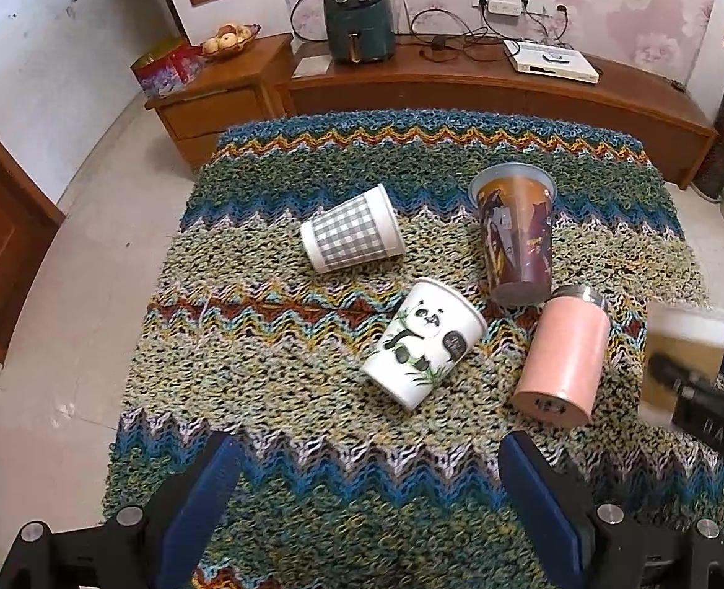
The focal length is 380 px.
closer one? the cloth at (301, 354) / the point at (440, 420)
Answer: The point at (440, 420).
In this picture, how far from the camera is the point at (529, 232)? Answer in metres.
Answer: 0.300 metres.
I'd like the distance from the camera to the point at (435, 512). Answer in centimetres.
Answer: 26.0 centimetres.
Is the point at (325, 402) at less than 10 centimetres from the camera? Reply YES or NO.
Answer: NO.
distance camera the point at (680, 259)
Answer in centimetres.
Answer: 33.7 centimetres.
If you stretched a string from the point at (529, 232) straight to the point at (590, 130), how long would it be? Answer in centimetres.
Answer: 32.6 centimetres.
